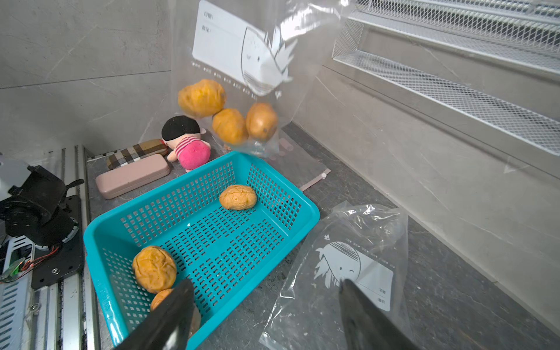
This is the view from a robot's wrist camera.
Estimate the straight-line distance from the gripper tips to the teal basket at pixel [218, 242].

Approx. 37.1 cm

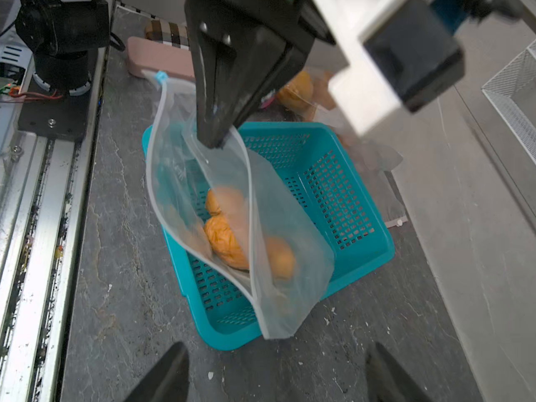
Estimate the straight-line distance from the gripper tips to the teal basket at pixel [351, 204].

Approx. 43.3 cm

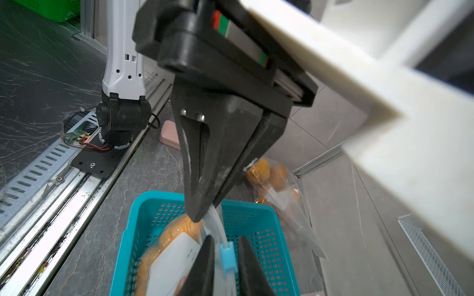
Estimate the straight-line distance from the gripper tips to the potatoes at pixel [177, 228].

Approx. 15.3 cm

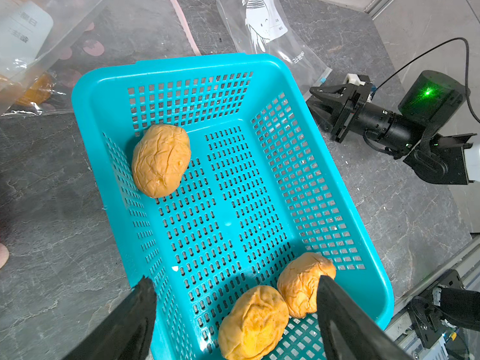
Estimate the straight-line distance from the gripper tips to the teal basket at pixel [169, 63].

Approx. 22.3 cm

